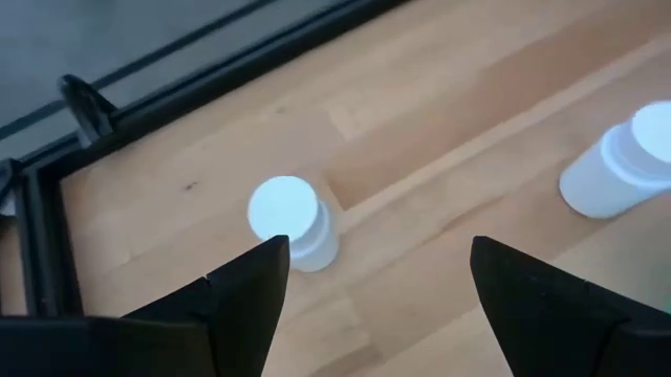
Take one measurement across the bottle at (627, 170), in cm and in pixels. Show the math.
Actual size: about 4.1 cm
Endpoints: (607, 131), (642, 200)
Size in the image = sqrt((642 - 607)^2 + (200 - 131)^2) = 77 px
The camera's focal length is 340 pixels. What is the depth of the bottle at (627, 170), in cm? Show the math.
Depth = focal length * actual size / size in the image = 340 * 4.1 / 77 = 18.1 cm
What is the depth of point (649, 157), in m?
0.158
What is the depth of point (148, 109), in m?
0.270
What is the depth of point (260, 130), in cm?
26.8
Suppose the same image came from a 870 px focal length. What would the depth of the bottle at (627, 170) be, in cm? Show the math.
Depth = focal length * actual size / size in the image = 870 * 4.1 / 77 = 46.3 cm
